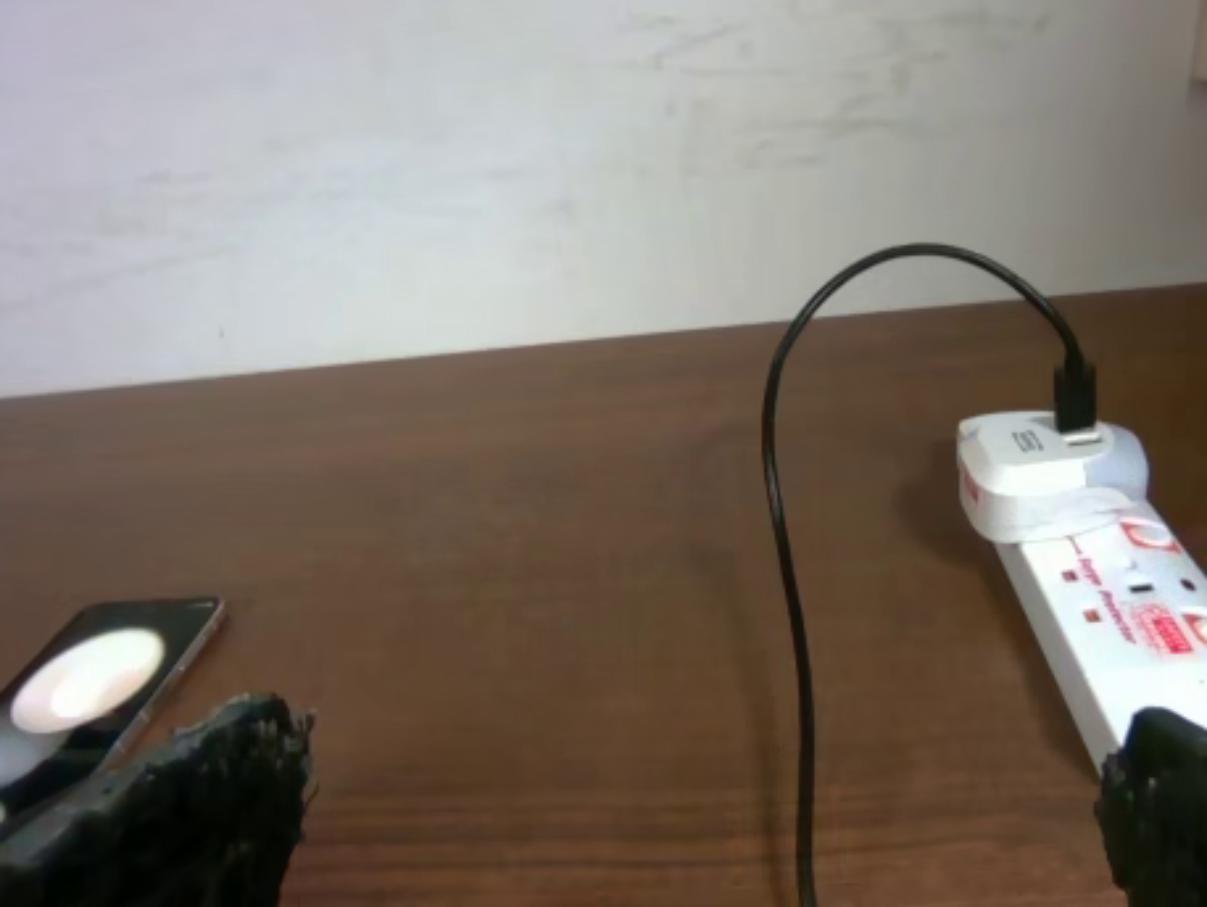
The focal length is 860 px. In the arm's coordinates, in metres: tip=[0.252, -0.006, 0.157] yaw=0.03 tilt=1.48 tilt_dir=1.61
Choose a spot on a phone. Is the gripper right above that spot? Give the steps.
Phone: at (61, 697)
Where the gripper would land: below the image
Error right in the image ≈ -0.286 m
Error up in the image ≈ 0.180 m
Image right, in the arm's axes = (cos(yaw), sin(yaw)) = (cos(0.03), sin(0.03)) = (1.000, 0.030)
Image up, in the arm's axes = (-sin(yaw), cos(yaw)) = (-0.030, 1.000)
Move = error right × image right + error up × image up = -0.286 × (1.000, 0.030) + 0.180 × (-0.030, 1.000) = (-0.291, 0.171) m
Goal = tip + move = (0.252, -0.006) + (-0.291, 0.171) = (-0.039, 0.165) m
Distance to move = √((-0.291)² + 0.171²) = 0.338 m
Lined up (within 0.02 m)? 0.338 ≥ 0.02, so no
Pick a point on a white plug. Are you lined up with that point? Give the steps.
White plug: at (1037, 465)
Where the gripper would land: below the image
Error right in the image ≈ 0.114 m
Error up in the image ≈ 0.222 m
Image right, in the arm's axes = (cos(yaw), sin(yaw)) = (cos(0.03), sin(0.03)) = (1.000, 0.030)
Image up, in the arm's axes = (-sin(yaw), cos(yaw)) = (-0.030, 1.000)
Move = error right × image right + error up × image up = 0.114 × (1.000, 0.030) + 0.222 × (-0.030, 1.000) = (0.107, 0.225) m
Goal = tip + move = (0.252, -0.006) + (0.107, 0.225) = (0.359, 0.219) m
Distance to move = √(0.107² + 0.225²) = 0.249 m
Lined up (within 0.02 m)? 0.249 ≥ 0.02, so no
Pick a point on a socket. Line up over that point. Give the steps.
Socket: at (1145, 615)
Where the gripper would land: below the image
Error right in the image ≈ 0.137 m
Error up in the image ≈ 0.167 m
Image right, in the arm's axes = (cos(yaw), sin(yaw)) = (cos(0.03), sin(0.03)) = (1.000, 0.030)
Image up, in the arm's axes = (-sin(yaw), cos(yaw)) = (-0.030, 1.000)
Move = error right × image right + error up × image up = 0.137 × (1.000, 0.030) + 0.167 × (-0.030, 1.000) = (0.132, 0.171) m
Goal = tip + move = (0.252, -0.006) + (0.132, 0.171) = (0.384, 0.165) m
Distance to move = √(0.132² + 0.171²) = 0.216 m
Lined up before moving (within 0.02 m)? 0.216 ≥ 0.02, so no
